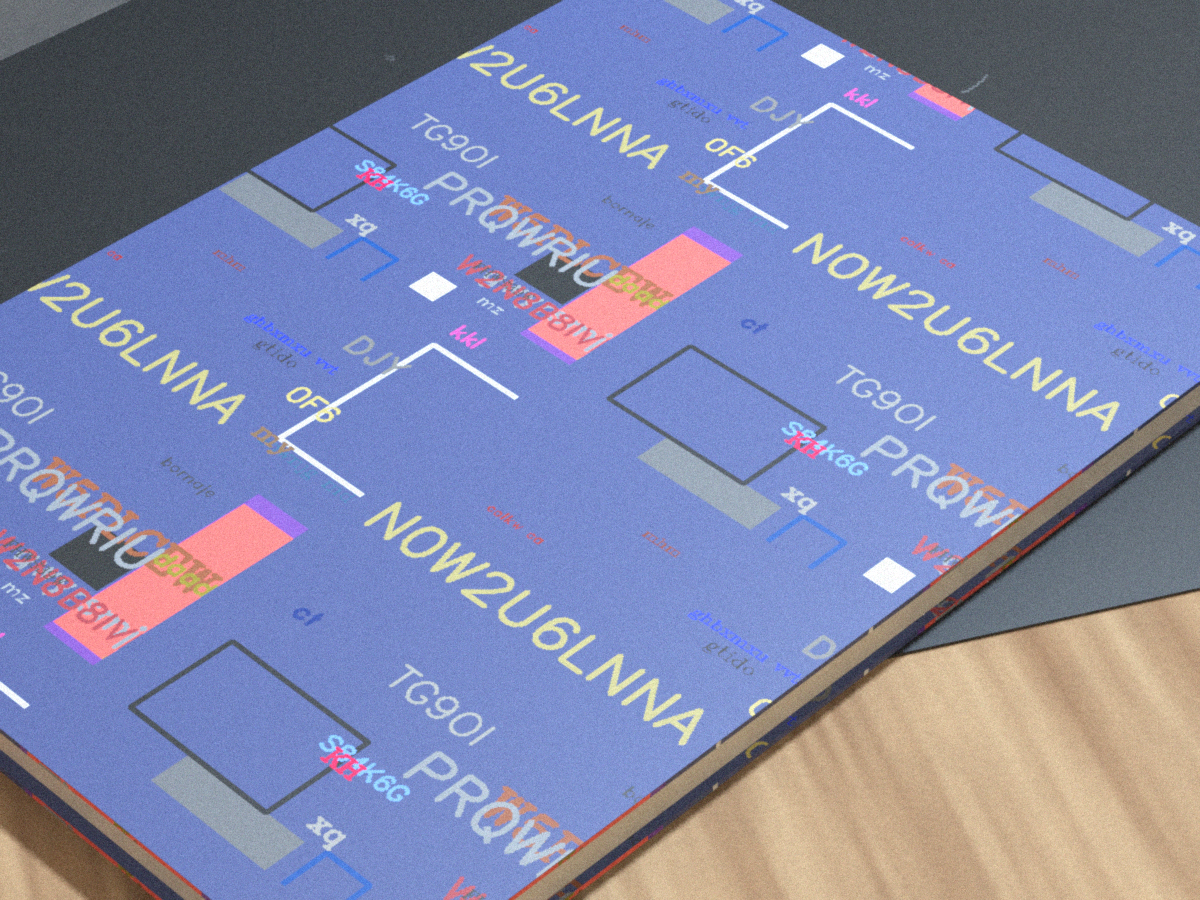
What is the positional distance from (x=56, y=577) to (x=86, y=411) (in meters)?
0.04

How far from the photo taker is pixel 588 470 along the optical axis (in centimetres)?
47.1

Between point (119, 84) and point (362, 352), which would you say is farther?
point (119, 84)

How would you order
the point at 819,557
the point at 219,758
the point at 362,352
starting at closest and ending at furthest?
the point at 219,758, the point at 819,557, the point at 362,352

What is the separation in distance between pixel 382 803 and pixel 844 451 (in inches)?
3.75

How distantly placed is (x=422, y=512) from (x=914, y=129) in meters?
0.12

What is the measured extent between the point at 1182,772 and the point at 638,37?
0.18 metres

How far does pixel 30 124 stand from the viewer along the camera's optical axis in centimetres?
54.8

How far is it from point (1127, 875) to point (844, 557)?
61 mm

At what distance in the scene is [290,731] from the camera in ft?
1.41

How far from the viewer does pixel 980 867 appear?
0.43 metres

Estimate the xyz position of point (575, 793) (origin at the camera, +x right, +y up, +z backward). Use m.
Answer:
(-0.003, -0.044, -0.423)

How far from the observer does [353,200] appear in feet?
1.70

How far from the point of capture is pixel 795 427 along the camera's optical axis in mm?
480

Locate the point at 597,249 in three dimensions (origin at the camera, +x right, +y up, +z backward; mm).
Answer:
(0, 31, -511)

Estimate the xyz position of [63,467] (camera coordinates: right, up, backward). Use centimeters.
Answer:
(-7.6, -0.2, -46.8)

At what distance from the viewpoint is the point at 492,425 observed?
478mm

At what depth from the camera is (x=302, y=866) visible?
412 mm

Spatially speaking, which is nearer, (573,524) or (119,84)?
(573,524)

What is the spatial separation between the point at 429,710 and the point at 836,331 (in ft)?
0.33

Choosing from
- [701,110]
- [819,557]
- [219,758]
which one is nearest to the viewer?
[219,758]

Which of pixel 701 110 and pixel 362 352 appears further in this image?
pixel 701 110

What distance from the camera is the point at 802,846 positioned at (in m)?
0.43
